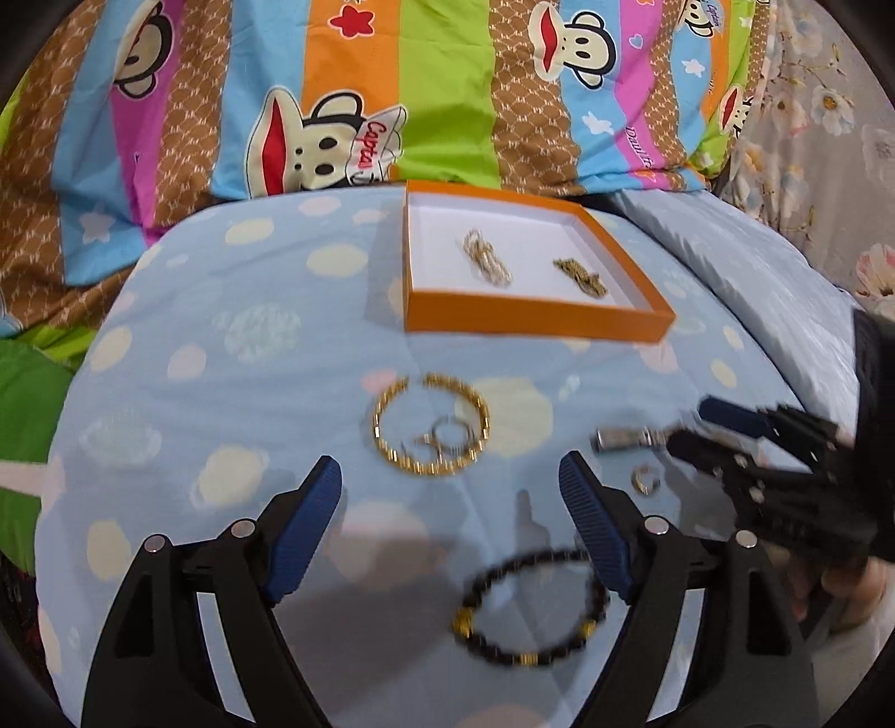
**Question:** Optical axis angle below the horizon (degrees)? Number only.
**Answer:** 48

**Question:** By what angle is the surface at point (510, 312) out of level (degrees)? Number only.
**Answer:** 88

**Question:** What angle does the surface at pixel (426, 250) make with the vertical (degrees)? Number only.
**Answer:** 89

